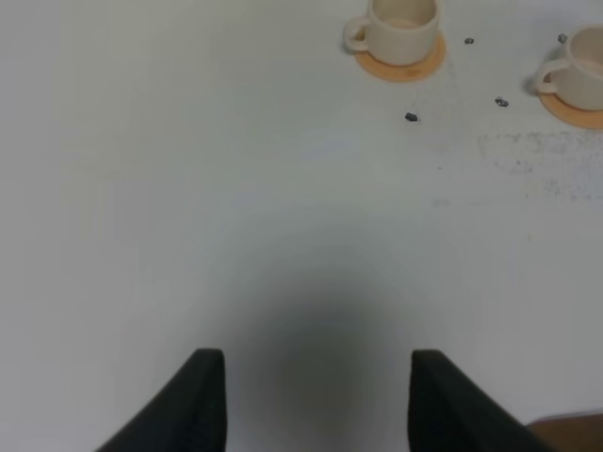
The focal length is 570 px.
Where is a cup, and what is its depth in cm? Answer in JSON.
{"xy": [399, 37], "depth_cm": 43.1}
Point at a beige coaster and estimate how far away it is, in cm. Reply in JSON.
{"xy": [417, 71], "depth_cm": 45.8}
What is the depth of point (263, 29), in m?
0.487
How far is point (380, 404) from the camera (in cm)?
32.9
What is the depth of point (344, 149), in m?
0.423
